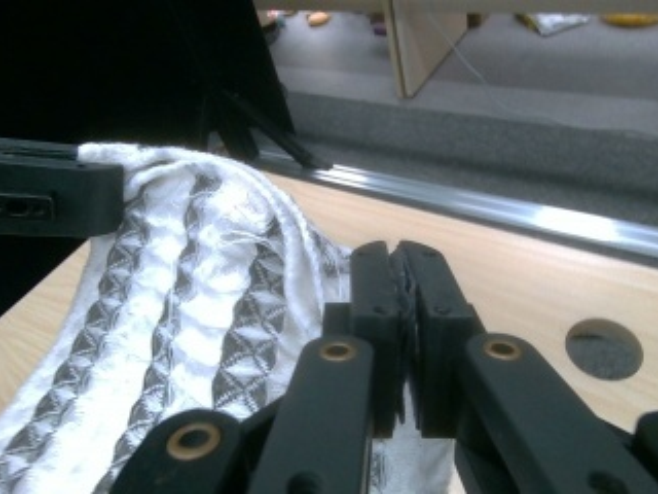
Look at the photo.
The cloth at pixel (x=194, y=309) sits 135 mm from the camera.
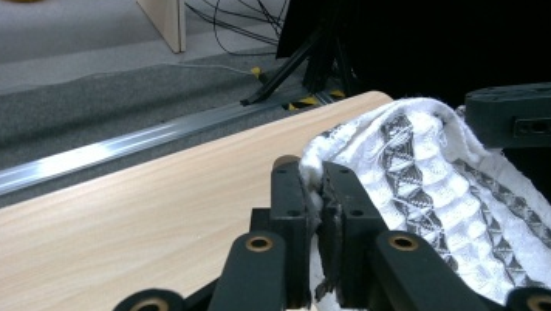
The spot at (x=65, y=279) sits 294 mm from the camera.
